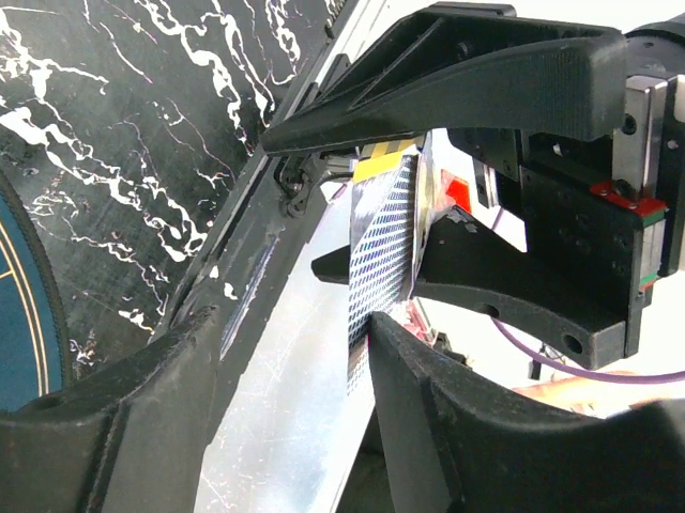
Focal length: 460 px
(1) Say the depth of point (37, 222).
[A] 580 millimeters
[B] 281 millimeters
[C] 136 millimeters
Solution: B
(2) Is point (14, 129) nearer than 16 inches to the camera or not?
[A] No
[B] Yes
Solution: B
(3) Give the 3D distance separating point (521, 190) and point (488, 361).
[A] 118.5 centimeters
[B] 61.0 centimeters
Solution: A
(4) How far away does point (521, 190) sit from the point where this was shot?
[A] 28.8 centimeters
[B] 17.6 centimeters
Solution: B
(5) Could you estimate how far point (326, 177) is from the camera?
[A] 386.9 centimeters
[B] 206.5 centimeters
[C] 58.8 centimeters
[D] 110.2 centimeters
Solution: C
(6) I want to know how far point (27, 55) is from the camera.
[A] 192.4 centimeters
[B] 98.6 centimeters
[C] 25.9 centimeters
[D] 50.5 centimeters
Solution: C
